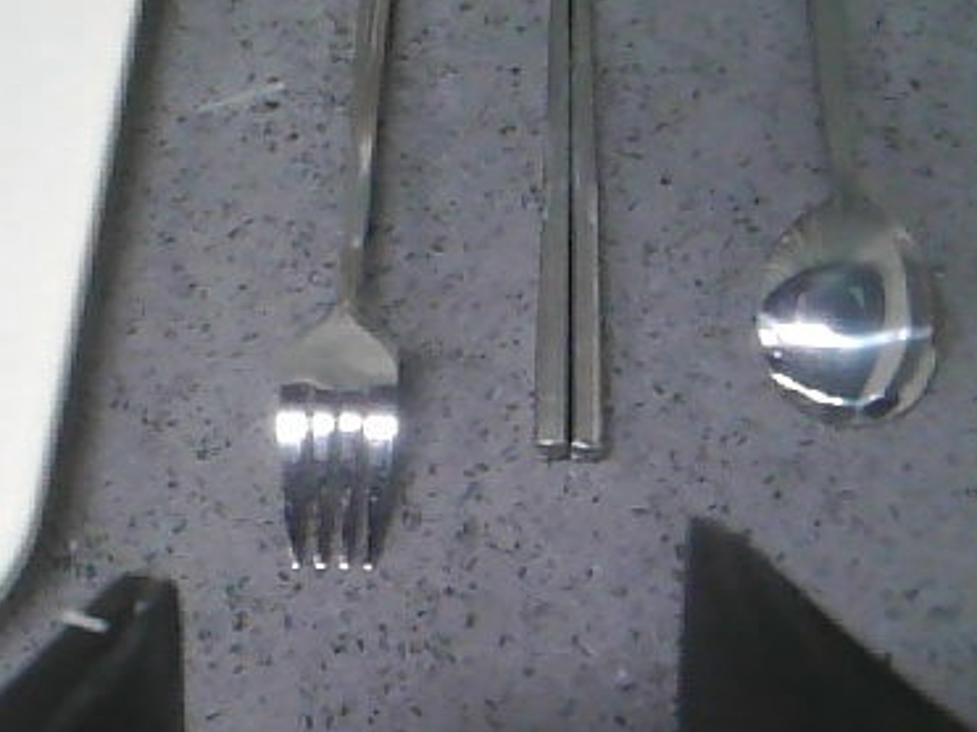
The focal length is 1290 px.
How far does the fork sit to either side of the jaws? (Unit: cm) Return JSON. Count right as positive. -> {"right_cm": -2.0}
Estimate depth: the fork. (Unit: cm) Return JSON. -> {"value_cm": 26.8}
